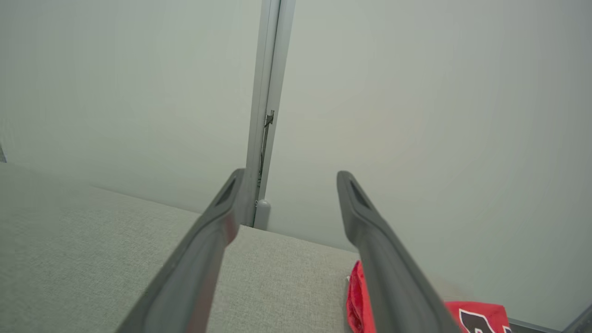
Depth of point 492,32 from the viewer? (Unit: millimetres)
That's 416 mm.
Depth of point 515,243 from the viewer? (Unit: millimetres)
That's 575 mm.
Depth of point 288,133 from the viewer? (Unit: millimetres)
That's 572 mm.
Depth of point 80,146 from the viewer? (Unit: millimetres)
That's 712 mm.
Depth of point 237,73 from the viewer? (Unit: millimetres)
That's 534 mm.
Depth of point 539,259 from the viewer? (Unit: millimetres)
That's 580 mm.
